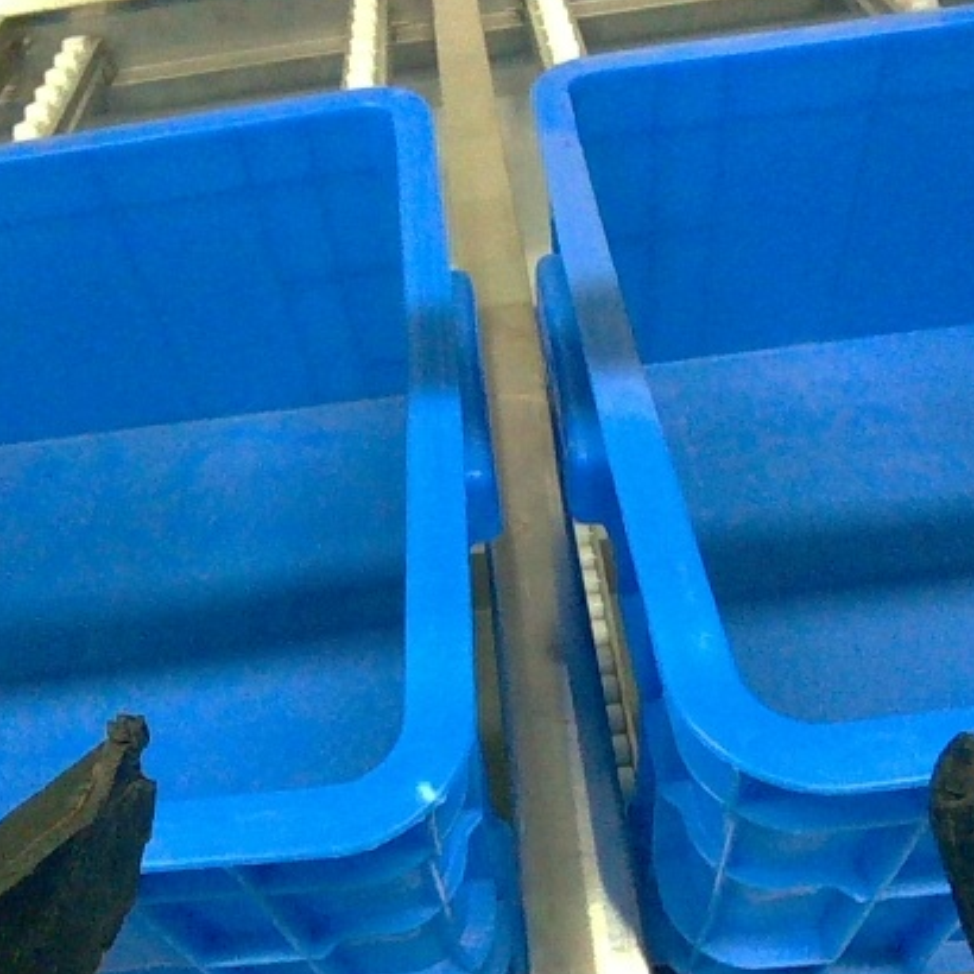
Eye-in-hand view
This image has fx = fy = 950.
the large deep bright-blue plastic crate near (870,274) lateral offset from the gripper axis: right 7.4 in
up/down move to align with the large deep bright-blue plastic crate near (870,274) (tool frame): down 1.6 in
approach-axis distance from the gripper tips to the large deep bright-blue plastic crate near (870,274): 15.6 in
